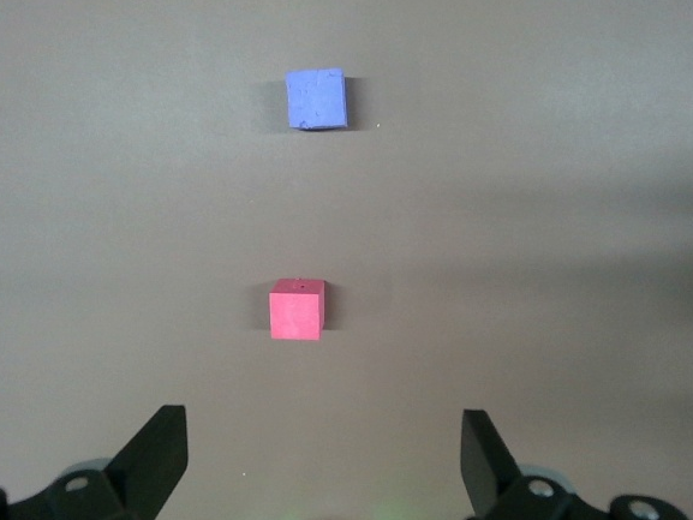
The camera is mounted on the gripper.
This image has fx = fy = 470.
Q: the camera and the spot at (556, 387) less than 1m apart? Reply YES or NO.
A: YES
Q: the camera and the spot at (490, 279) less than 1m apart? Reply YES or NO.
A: YES
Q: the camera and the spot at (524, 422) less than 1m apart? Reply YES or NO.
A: YES
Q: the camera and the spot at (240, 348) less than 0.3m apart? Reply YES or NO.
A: NO
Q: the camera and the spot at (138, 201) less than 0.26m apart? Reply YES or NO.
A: NO
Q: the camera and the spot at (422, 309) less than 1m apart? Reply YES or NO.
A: YES
